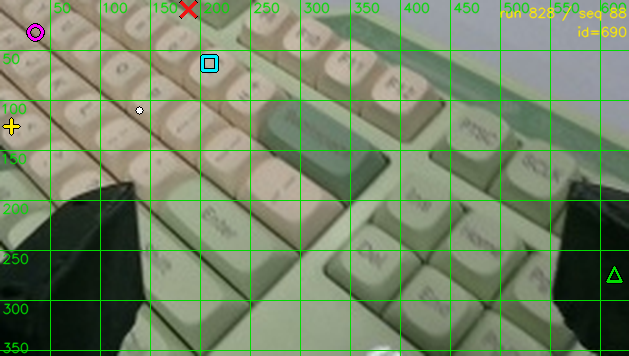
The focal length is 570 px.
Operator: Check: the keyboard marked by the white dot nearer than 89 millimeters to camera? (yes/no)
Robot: No
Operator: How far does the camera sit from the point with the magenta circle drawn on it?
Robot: Approx. 220 millimeters
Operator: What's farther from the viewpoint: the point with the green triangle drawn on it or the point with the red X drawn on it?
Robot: The point with the red X drawn on it
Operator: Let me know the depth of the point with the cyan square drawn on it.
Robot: Approx. 187 millimeters
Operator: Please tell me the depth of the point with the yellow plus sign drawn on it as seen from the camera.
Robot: Approx. 186 millimeters
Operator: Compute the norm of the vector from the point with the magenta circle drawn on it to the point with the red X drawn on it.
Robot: Approx. 63 millimeters
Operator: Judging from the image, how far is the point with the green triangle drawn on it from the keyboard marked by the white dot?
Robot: Approx. 150 millimeters
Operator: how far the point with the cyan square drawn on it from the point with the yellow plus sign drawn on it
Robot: Approx. 70 millimeters
